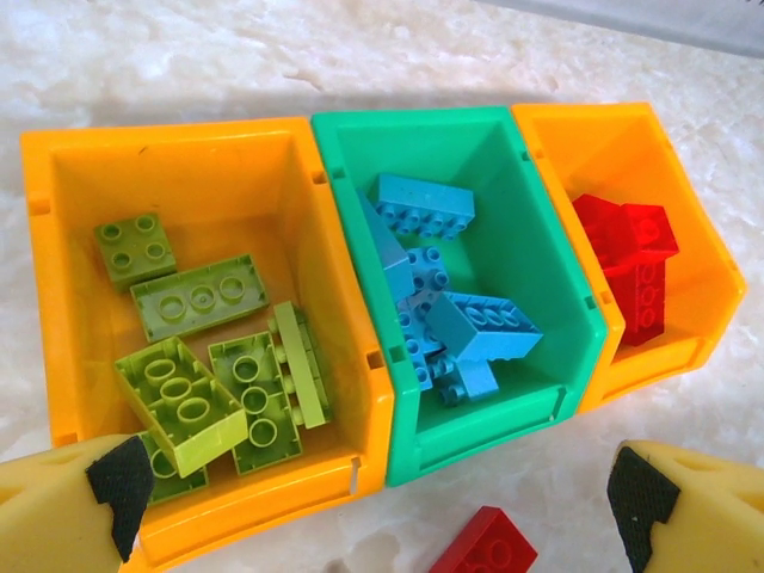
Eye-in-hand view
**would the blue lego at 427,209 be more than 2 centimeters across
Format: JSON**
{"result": true}

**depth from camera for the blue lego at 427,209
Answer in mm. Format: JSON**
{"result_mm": 286}

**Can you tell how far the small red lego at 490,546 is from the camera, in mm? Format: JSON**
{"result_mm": 239}

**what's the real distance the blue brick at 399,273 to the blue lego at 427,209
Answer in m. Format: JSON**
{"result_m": 0.06}

